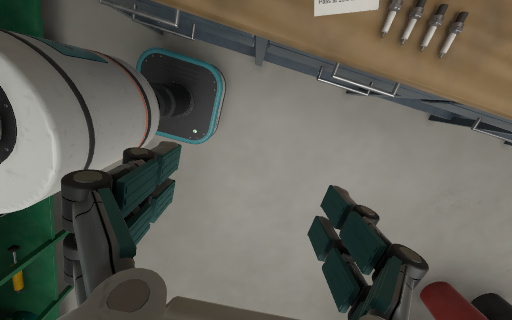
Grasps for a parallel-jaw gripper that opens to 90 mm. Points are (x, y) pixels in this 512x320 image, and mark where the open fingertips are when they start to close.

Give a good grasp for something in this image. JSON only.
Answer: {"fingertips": [[420, 27], [441, 30]]}

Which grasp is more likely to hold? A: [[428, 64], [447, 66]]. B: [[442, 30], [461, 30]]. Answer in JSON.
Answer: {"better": "B", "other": "misses"}

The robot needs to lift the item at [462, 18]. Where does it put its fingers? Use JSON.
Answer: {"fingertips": [[440, 34], [459, 37]]}

